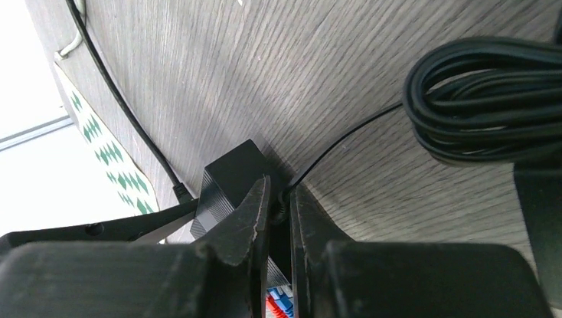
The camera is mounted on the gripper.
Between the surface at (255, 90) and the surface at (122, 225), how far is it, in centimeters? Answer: about 11.5cm
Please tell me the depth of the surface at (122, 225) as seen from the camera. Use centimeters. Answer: about 19.5cm
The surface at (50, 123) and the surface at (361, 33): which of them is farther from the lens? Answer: the surface at (50, 123)
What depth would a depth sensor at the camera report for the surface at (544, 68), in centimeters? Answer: about 6.3cm
